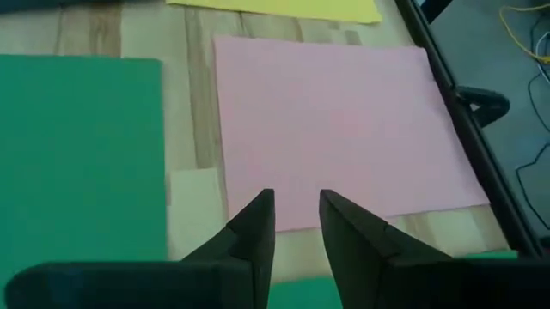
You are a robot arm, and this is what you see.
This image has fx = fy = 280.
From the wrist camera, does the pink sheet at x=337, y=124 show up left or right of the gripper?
right
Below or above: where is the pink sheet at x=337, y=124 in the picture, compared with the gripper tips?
above
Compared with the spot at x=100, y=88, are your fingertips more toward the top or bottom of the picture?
bottom
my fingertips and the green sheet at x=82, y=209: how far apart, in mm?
206
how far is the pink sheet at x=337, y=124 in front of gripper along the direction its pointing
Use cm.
22.1
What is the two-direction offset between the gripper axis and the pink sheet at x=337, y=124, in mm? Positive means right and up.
[63, -25]
